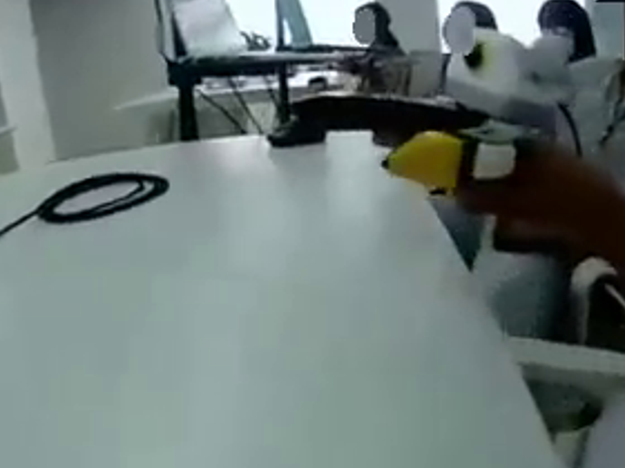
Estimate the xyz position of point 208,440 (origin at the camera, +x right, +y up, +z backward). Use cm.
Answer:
(-4.1, -8.3, -17.5)

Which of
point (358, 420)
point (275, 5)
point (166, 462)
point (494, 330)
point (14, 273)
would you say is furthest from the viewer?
point (275, 5)

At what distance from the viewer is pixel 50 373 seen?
0.714ft

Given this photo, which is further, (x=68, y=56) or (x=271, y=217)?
(x=68, y=56)

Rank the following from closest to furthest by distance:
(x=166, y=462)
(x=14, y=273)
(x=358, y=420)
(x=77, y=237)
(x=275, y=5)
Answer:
(x=166, y=462) < (x=358, y=420) < (x=14, y=273) < (x=77, y=237) < (x=275, y=5)

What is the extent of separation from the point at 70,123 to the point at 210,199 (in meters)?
5.477

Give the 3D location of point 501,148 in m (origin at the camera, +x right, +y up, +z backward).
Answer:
(0.116, 0.057, -0.272)

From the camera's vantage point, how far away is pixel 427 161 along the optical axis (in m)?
0.249

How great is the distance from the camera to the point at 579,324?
740 mm

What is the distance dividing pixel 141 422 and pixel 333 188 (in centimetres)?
34.8

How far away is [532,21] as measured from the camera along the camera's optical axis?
14.934ft

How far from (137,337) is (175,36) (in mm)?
845

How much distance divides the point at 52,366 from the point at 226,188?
32.0 centimetres

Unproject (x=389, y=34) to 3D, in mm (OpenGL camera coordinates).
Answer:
(417, 1045, -2272)

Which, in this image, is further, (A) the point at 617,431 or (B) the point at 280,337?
(A) the point at 617,431

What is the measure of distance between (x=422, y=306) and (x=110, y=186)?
0.473m

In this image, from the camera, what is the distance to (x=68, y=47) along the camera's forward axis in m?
4.714

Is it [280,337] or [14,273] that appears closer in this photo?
[280,337]

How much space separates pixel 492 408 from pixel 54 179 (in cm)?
71.8

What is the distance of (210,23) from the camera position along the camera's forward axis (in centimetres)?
98.0

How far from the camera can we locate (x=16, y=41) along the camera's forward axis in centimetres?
368.3

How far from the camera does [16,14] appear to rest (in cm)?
364.8

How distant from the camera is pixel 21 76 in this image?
12.435 feet
